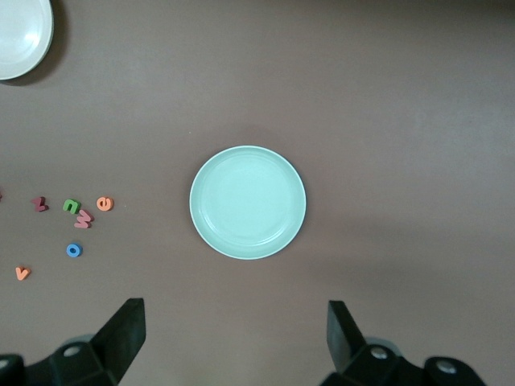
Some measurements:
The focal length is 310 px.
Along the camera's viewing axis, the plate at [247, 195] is 54.9cm out.
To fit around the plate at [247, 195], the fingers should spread 19.9cm.
